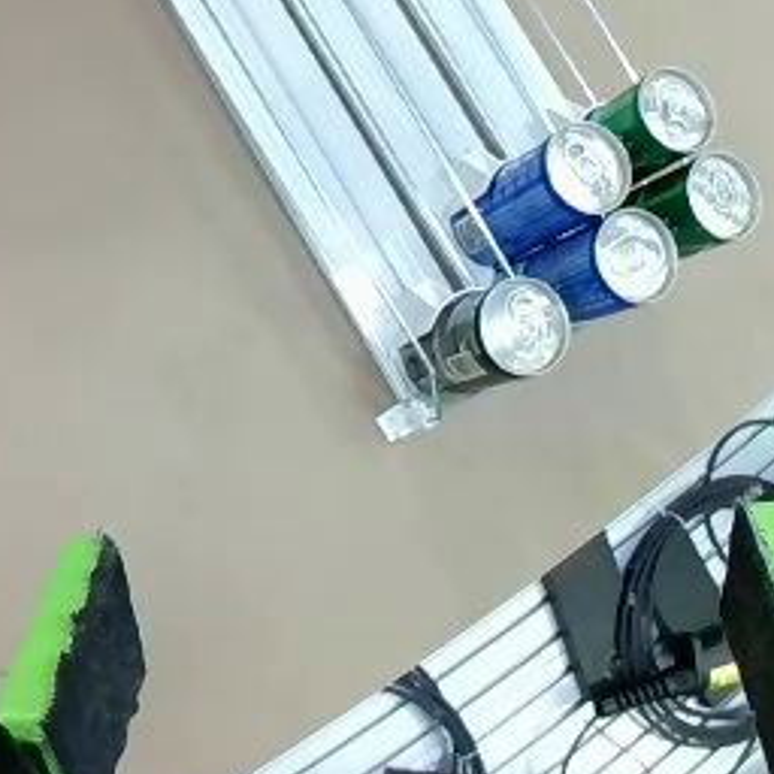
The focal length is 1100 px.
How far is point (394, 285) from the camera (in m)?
0.673
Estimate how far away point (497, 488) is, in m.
0.670
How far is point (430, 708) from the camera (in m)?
0.746
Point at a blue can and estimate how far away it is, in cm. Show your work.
Location: (551, 191)
Endpoints: (518, 159), (564, 233)
Span in pixels = √((564 − 518)² + (233 − 159)²) = 87 px
Real span ≈ 4.9 cm
Distance from the camera = focal length × real span / span in pixels = 1100 × 4.9 / 87 = 62.0 cm
